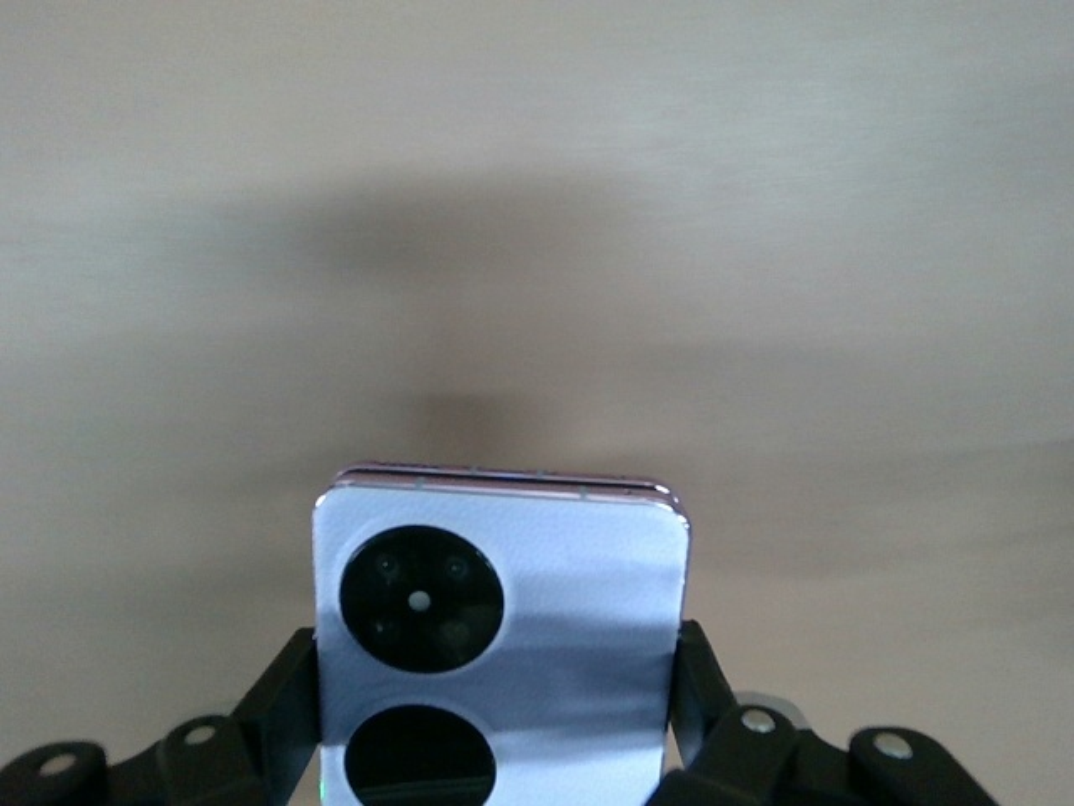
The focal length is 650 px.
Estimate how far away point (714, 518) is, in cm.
24.1
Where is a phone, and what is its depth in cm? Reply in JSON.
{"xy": [500, 608], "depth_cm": 12.2}
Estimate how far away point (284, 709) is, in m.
0.123
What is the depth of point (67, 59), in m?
0.204
